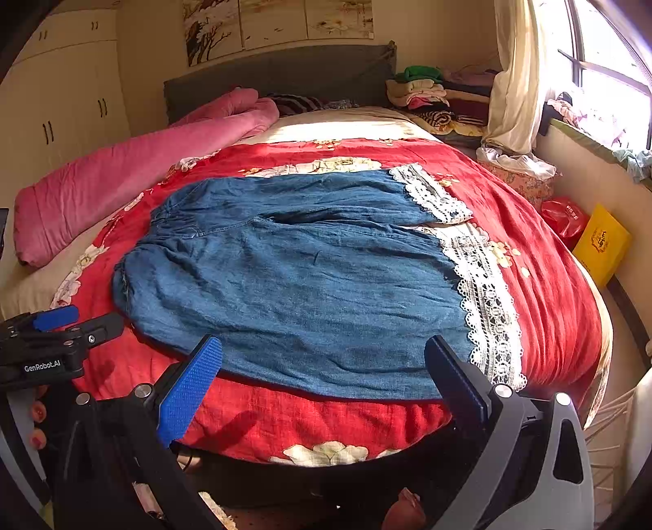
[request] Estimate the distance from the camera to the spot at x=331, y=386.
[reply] approximately 7.0 in
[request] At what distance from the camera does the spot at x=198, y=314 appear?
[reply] approximately 8.6 in
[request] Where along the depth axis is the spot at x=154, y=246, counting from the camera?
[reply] approximately 11.7 in
